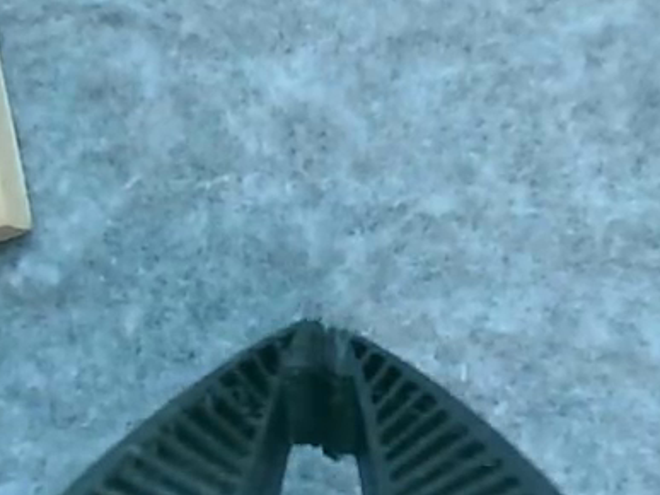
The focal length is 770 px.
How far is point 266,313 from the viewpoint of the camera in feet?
0.462

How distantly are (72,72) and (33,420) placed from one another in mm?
66

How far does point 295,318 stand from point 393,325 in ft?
0.058

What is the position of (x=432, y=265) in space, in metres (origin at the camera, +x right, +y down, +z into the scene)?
(0.018, 0.003, 0.136)

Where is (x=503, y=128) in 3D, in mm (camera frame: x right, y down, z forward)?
(31, -21, 136)

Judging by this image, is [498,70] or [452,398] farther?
[498,70]

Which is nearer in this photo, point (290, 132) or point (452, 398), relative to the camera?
point (452, 398)

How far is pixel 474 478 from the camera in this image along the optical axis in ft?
0.304

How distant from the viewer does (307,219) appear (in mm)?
141

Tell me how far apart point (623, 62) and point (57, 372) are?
11.7 cm

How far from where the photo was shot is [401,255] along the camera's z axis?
0.449ft

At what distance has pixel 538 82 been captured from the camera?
0.135 m

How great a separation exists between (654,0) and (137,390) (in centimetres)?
11.7

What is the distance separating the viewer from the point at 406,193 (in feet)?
0.452

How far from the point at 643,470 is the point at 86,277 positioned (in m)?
0.105

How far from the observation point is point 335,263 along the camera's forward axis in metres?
0.139

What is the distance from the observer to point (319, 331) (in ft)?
0.419

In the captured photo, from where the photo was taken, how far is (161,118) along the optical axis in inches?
5.82

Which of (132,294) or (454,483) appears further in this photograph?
(132,294)

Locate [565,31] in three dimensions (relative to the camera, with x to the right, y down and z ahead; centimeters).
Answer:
(4.3, -3.9, 13.5)

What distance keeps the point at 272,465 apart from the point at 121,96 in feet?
0.262
